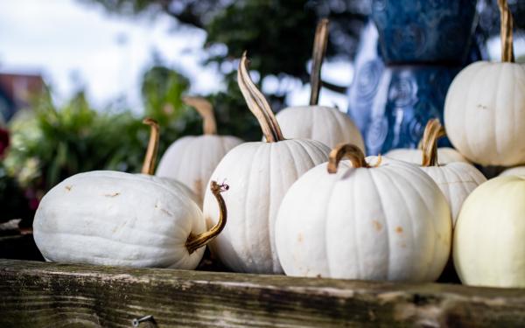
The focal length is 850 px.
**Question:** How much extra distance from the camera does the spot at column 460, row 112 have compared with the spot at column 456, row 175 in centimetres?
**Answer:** About 19.5 centimetres.

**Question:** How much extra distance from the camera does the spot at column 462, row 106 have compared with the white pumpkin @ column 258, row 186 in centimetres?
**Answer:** About 21.8 centimetres.

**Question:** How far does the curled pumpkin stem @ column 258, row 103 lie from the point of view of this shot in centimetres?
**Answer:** About 121.6 centimetres.

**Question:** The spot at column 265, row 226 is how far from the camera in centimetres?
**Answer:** About 115.0 centimetres.

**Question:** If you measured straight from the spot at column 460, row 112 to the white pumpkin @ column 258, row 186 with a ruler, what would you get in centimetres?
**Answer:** About 40.7 centimetres.

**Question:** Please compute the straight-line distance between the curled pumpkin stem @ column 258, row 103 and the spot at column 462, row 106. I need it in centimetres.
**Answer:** About 36.1 centimetres.

